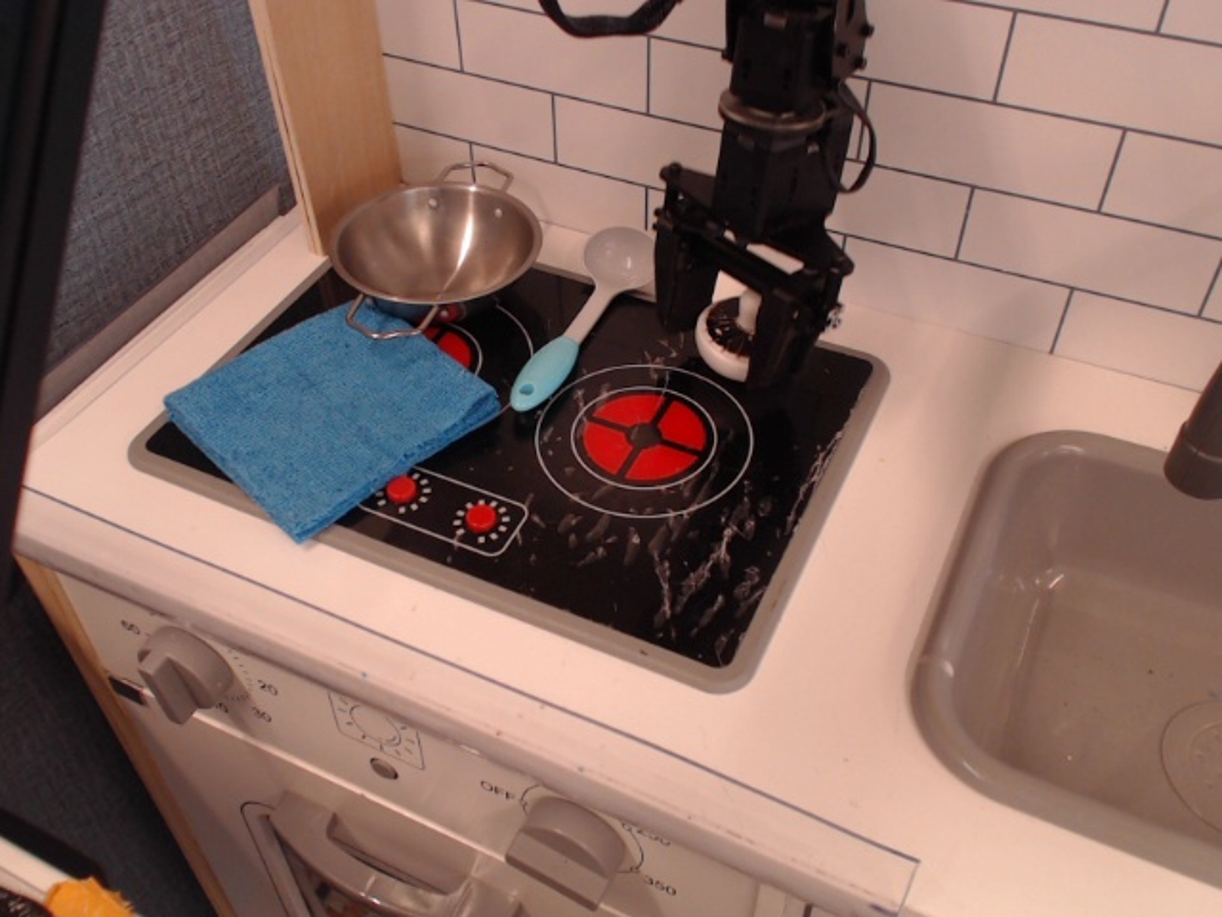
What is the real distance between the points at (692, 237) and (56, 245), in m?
0.35
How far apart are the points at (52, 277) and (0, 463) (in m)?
0.03
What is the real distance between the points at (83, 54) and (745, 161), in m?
0.31
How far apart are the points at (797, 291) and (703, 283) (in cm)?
7.4
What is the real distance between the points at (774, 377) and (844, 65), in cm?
12.4
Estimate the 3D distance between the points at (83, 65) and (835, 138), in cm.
33.9
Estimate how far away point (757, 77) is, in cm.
42.6
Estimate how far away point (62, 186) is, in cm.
16.6
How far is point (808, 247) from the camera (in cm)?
44.4
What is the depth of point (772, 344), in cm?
46.0
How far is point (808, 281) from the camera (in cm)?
44.6
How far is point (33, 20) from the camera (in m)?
0.15
